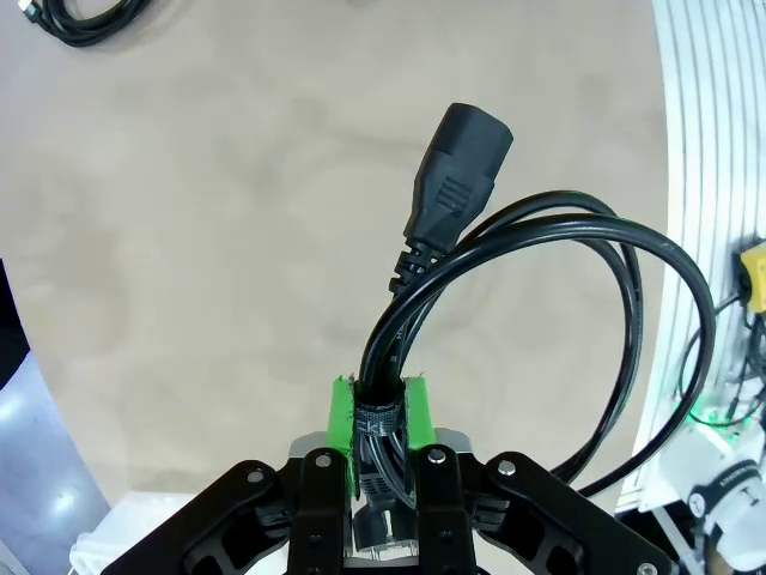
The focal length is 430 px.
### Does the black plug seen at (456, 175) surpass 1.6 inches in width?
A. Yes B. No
B

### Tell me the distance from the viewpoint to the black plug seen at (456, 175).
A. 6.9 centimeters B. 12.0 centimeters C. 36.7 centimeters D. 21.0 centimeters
B

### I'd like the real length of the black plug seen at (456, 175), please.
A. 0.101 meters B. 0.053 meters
B

